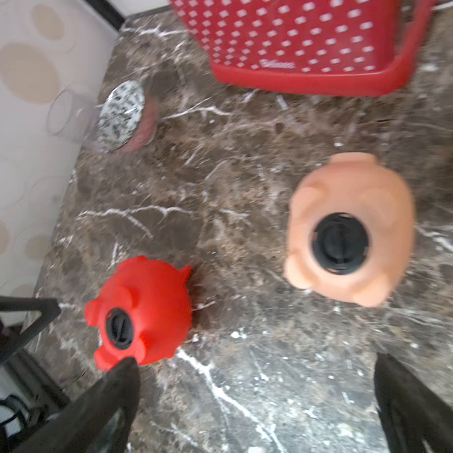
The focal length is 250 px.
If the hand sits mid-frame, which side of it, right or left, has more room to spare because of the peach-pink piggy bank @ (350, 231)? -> left
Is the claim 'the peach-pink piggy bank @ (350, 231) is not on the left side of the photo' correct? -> yes
